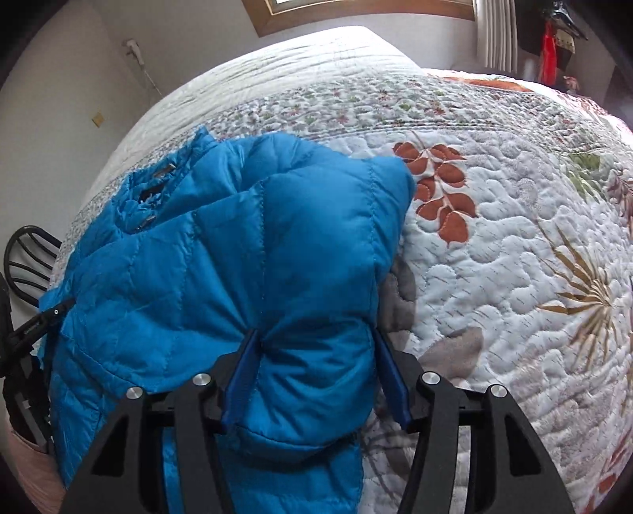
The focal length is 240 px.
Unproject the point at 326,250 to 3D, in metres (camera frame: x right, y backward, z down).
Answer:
(0.004, -0.101, -0.008)

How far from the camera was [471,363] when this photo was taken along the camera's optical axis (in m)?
0.100

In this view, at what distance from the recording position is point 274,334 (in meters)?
0.104

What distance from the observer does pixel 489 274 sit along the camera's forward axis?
115 millimetres

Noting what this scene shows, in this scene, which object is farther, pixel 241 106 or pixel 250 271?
pixel 241 106

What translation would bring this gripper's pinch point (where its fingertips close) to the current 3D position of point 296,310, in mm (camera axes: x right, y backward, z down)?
(-10, 29, -19)

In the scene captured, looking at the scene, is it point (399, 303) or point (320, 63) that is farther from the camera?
point (320, 63)

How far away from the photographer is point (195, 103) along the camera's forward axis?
0.431 meters

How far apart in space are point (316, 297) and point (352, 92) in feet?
0.865

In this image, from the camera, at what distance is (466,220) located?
13.3cm

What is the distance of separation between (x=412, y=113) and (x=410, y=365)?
8.88 inches

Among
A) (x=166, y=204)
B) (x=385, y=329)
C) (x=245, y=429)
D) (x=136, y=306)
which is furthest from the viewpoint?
(x=166, y=204)

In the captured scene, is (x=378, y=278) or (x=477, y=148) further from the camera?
(x=477, y=148)

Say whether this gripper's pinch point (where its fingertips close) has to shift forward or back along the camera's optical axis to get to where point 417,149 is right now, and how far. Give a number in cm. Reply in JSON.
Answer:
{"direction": "forward", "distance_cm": 3.9}

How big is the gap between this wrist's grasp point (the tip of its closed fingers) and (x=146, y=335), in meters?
0.115

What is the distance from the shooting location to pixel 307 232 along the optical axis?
0.350ft

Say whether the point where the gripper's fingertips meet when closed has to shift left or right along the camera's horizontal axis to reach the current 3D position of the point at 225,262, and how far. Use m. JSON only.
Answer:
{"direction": "left", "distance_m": 0.054}

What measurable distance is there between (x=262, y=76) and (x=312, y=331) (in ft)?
1.675

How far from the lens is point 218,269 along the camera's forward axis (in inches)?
5.31

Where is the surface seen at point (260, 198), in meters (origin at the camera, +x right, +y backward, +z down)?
(-0.033, -0.134, -0.041)

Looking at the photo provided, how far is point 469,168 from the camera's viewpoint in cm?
14.8

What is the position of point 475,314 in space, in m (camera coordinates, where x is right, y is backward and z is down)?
(0.086, -0.109, 0.024)

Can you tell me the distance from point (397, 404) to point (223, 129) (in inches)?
13.55

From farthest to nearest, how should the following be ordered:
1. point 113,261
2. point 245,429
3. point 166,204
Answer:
point 166,204, point 113,261, point 245,429

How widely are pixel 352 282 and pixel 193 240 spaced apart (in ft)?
0.377

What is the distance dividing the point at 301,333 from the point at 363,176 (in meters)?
0.080

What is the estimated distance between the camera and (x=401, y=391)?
0.234ft
